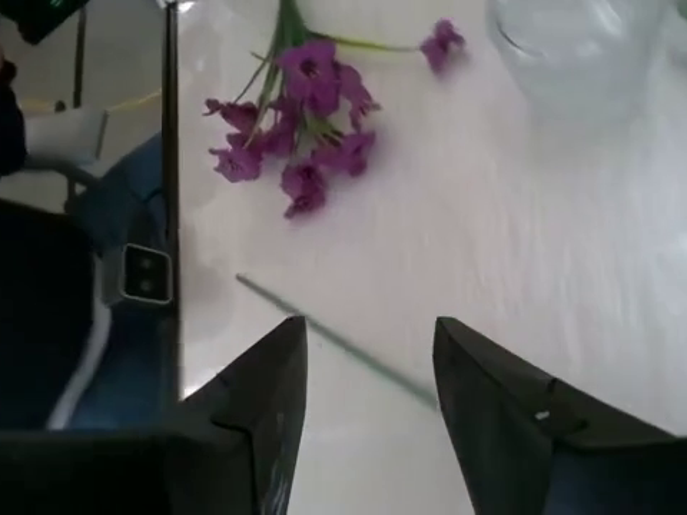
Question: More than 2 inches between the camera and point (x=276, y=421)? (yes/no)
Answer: Yes.

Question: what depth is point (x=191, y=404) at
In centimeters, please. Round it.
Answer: 6 centimeters.

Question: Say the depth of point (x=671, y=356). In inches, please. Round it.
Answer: 8 inches.

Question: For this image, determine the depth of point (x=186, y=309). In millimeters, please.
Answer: 360 millimeters.

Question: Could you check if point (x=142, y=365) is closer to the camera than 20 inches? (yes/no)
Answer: Yes.

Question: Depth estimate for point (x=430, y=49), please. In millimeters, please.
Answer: 287 millimeters.

